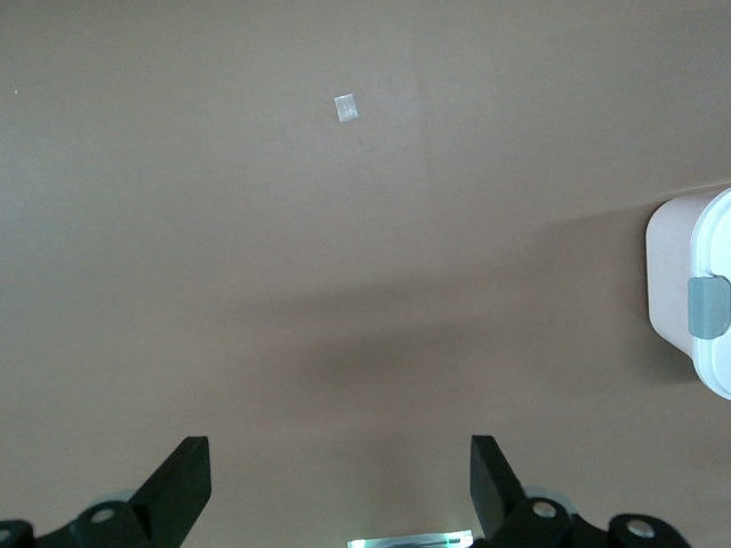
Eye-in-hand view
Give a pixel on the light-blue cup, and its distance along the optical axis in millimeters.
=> No light-blue cup in view, so I can't say.
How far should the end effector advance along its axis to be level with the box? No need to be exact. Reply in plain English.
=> Measured along the approach axis, the fingertips are short of the box by 286 millimetres.
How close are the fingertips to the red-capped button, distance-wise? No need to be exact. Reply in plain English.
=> I'd need a view that shows the red-capped button, and this one doesn't.
